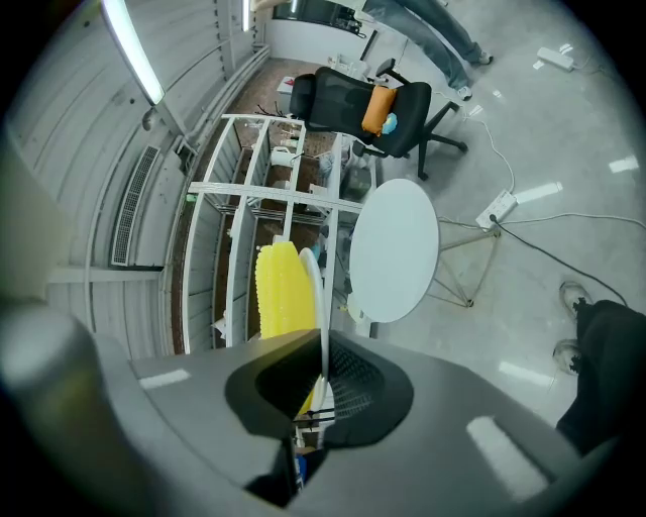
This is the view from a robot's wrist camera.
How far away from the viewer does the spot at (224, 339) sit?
The depth is 152.4 cm.
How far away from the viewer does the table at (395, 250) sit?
The depth is 43.0 cm.
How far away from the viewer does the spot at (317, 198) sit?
The depth is 130.7 cm.
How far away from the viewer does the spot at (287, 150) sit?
The depth is 138.0 cm.
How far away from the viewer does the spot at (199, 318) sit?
The depth is 121.2 cm.
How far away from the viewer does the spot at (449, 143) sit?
The depth is 66.3 cm.
